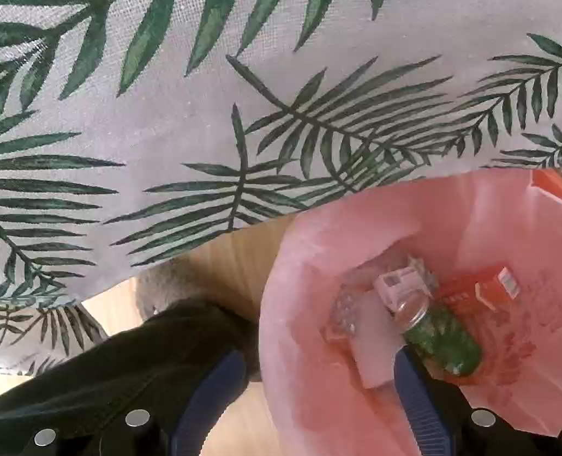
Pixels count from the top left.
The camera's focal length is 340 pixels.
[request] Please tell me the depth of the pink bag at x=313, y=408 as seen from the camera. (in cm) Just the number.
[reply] 20.8
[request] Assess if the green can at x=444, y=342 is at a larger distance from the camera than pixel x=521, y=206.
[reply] Yes
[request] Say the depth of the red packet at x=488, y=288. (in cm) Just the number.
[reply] 31.2
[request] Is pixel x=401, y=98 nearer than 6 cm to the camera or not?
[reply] No
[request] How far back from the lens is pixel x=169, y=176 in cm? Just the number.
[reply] 11.3
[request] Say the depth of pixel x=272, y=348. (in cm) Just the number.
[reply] 20.4
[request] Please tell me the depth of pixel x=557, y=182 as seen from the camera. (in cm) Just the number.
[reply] 20.0
